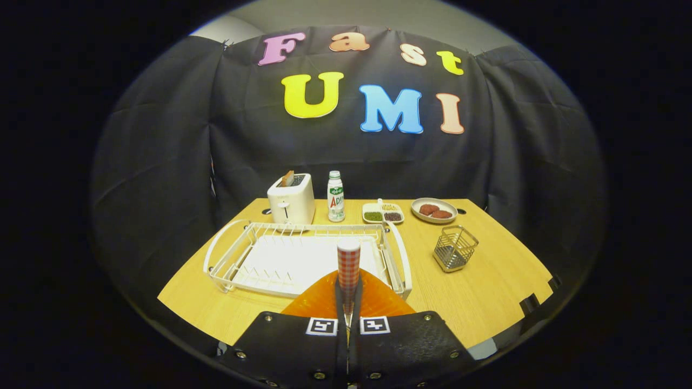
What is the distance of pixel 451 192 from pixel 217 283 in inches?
46.84

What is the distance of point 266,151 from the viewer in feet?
2.611

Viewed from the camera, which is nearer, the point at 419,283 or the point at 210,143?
the point at 419,283

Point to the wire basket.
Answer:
[455, 247]

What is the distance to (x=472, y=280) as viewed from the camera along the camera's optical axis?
0.315 meters

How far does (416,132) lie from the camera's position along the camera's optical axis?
0.841 metres

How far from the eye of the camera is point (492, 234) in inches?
18.31

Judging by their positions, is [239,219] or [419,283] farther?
[239,219]

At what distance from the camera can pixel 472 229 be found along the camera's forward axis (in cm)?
52.1

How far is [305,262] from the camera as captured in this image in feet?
1.375

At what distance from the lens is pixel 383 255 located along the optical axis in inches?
17.20

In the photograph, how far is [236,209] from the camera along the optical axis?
88.7 centimetres

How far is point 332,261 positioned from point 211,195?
0.861 meters

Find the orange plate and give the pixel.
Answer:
[319,300]

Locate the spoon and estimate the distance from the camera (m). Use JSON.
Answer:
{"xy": [348, 263], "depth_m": 0.101}

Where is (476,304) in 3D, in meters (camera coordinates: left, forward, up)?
(-0.274, 0.243, -0.259)

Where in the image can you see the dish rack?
[227,259]

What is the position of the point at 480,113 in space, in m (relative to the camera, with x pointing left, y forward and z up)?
(-0.837, 0.762, 0.655)

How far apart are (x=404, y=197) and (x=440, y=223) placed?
410mm

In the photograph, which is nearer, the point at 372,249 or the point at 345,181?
the point at 372,249

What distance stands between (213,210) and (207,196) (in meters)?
0.106
